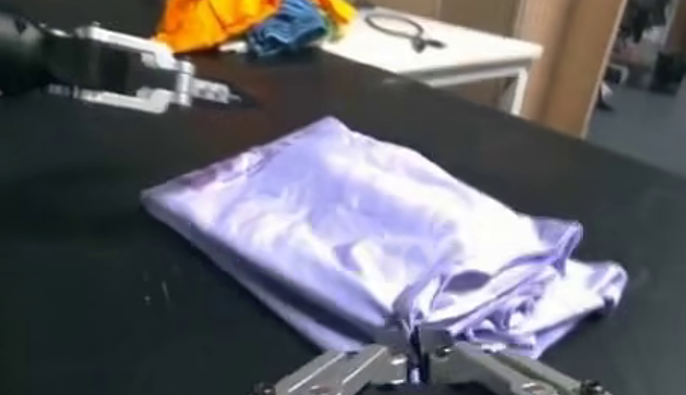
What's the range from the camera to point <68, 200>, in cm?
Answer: 39.9 centimetres
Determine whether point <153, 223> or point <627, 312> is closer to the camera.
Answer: Point <627, 312>
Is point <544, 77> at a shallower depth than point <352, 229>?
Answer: No
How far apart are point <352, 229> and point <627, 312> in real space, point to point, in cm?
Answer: 18.2 centimetres
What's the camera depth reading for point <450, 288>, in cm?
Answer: 26.2 centimetres
